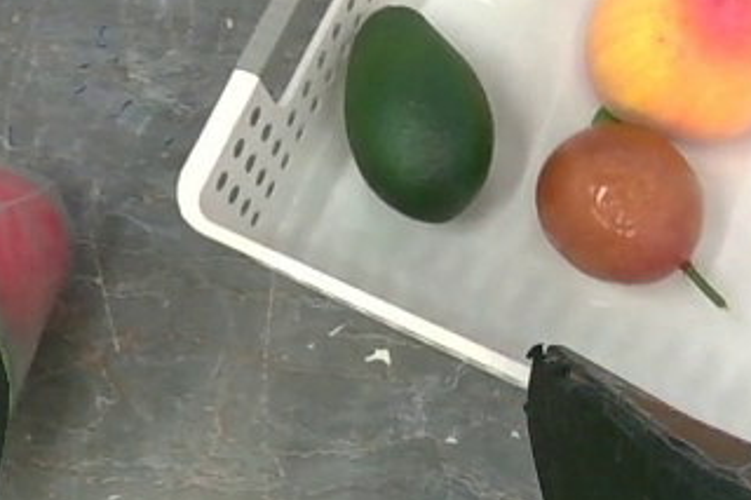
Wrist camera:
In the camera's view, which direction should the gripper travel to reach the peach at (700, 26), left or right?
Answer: right
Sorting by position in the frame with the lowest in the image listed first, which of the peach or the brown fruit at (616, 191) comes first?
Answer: the brown fruit
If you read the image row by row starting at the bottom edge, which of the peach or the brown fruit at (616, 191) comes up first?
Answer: the brown fruit
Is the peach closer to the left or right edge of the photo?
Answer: right
